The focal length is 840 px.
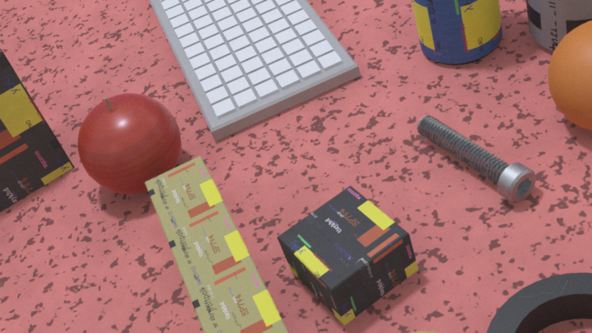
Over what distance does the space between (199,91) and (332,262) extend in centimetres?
25.5

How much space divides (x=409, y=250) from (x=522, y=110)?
0.162 metres

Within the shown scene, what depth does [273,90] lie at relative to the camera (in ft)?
2.231

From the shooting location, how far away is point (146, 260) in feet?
1.988

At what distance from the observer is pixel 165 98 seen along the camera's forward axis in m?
0.740

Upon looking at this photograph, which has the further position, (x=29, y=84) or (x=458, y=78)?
(x=29, y=84)

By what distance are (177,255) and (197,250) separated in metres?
0.014

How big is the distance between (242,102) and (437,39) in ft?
0.529

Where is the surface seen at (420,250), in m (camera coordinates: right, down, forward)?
(0.081, 0.054, 0.548)

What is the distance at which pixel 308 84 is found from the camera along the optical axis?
679 millimetres

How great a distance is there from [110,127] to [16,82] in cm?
8.9

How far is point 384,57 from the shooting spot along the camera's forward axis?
2.297 feet

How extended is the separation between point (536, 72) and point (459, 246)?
174mm

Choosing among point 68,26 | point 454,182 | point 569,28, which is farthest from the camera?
point 68,26

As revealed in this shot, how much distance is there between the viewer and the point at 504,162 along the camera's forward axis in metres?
0.560

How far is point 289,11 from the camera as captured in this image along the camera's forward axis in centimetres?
75.6

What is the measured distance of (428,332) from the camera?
346 millimetres

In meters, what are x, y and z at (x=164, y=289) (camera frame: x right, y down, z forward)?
(-0.090, 0.085, 0.581)

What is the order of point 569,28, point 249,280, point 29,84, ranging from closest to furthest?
point 249,280
point 569,28
point 29,84

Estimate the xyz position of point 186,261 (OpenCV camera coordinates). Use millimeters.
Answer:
(-70, 60, 538)

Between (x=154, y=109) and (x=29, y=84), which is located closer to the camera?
(x=154, y=109)

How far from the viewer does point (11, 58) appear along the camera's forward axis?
2.822 ft

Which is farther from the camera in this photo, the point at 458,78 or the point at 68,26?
the point at 68,26
